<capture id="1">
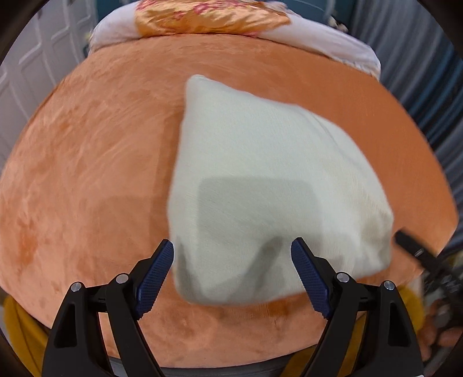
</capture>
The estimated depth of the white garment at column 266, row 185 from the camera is 14 centimetres.
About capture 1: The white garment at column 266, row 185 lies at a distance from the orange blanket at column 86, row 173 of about 26 centimetres.
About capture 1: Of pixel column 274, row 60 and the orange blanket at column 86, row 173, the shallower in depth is the orange blanket at column 86, row 173.
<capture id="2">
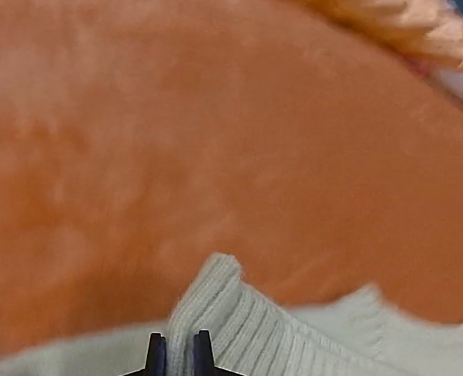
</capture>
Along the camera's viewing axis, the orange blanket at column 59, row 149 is 23 centimetres out.
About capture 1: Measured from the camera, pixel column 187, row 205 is 14 centimetres away.
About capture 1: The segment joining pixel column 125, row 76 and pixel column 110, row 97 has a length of 11 centimetres.
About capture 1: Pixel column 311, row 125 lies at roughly 18 centimetres from the camera.
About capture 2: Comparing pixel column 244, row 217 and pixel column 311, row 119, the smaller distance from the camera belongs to pixel column 244, row 217.
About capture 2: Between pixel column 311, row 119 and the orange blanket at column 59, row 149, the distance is 24 centimetres.
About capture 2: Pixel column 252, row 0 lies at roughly 62 centimetres from the camera.
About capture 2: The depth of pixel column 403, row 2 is 66 centimetres.
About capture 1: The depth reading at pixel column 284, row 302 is 16 centimetres.
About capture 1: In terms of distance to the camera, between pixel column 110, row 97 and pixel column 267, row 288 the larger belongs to pixel column 110, row 97.
